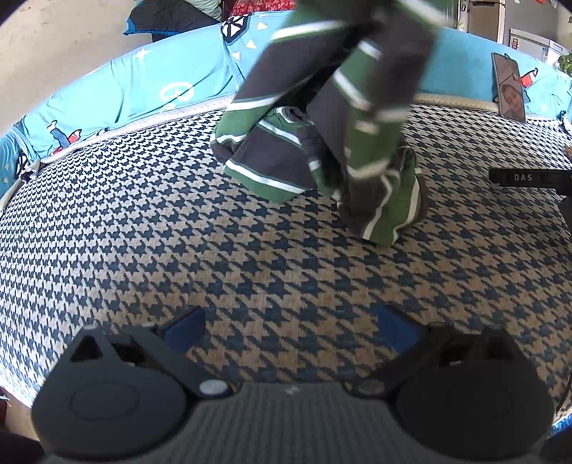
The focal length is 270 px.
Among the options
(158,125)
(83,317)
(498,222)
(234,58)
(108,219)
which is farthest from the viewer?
(234,58)

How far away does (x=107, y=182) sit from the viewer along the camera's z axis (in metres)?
0.31

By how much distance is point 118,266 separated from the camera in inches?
8.20

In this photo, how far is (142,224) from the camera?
242 millimetres

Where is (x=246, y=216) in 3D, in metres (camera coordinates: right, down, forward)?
(-0.041, -0.027, 0.238)

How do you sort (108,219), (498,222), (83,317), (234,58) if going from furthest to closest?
1. (234,58)
2. (108,219)
3. (498,222)
4. (83,317)

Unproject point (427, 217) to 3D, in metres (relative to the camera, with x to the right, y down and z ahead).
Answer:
(0.126, -0.026, 0.223)

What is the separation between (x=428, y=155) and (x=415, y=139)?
0.05 metres

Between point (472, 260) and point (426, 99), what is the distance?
15.83 inches

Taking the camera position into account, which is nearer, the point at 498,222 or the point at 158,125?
the point at 498,222

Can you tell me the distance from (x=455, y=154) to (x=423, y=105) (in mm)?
197

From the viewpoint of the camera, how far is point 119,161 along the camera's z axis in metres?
0.35

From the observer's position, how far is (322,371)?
14.9 centimetres

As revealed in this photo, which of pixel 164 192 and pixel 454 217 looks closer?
pixel 454 217

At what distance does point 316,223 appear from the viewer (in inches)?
8.93

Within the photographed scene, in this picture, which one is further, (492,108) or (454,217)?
(492,108)

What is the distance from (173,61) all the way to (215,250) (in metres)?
0.55

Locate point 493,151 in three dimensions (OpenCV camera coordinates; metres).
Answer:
(0.313, -0.148, 0.306)

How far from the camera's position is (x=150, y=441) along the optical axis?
37mm

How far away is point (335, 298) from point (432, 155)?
243 millimetres

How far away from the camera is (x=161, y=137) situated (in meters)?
0.38

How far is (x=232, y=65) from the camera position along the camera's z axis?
0.50 meters

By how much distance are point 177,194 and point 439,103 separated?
1.654ft
